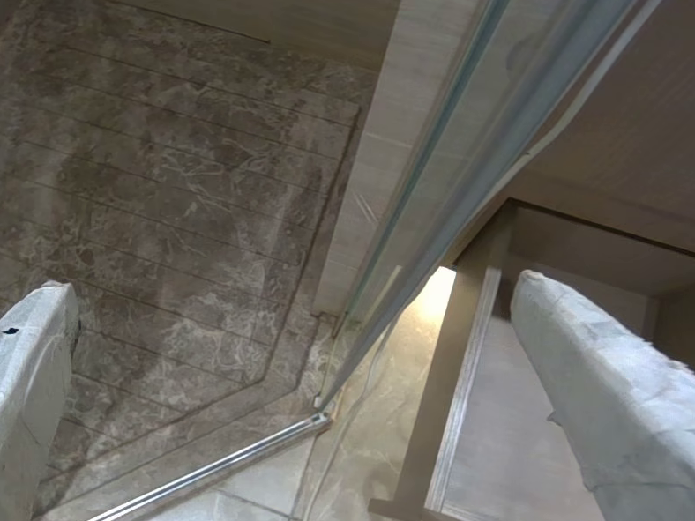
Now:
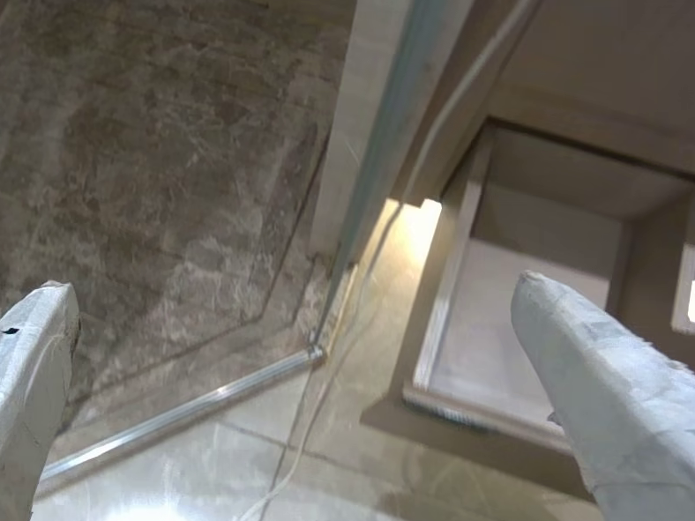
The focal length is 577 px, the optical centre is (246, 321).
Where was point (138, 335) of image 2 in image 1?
[134, 398]
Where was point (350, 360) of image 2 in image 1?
[356, 425]
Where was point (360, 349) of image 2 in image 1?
[366, 412]
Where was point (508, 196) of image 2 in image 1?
[526, 267]
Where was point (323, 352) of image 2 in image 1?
[328, 418]
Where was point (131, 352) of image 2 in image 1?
[128, 417]
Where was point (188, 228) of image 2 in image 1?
[186, 283]
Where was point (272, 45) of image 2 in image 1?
[275, 83]
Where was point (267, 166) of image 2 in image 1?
[270, 214]
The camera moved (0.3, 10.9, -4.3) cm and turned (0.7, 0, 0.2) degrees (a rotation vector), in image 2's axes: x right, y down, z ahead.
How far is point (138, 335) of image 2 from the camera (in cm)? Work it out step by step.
Same point in image 1: (134, 398)
Lens distortion: small
With the camera's turn undone = (134, 398) rotated by (-0.7, 0, -0.2) degrees = (134, 406)
Shift in y = 406 - 335 = 71 px
Pixels from centre = 406 - 321 = 85 px
Depth = (focal length * move down - pixels from centre * move ahead) / shift = (577 * 10.9 - 85 * (-4.3)) / 71 = (6289.3 - (-365.5)) / 71 = 6654.8 / 71 = 93.7 cm
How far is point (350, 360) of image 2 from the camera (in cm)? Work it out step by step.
Same point in image 1: (356, 425)
Lens distortion: small
With the camera's turn undone = (356, 425) rotated by (-0.7, 0, -0.2) degrees = (357, 432)
Shift in y = 432 - 360 = 72 px
Pixels from centre = 432 - 321 = 111 px
Depth = (focal length * move down - pixels from centre * move ahead) / shift = (577 * 10.9 - 111 * (-4.3)) / 72 = (6289.3 - (-477.3)) / 72 = 6766.6 / 72 = 94.0 cm
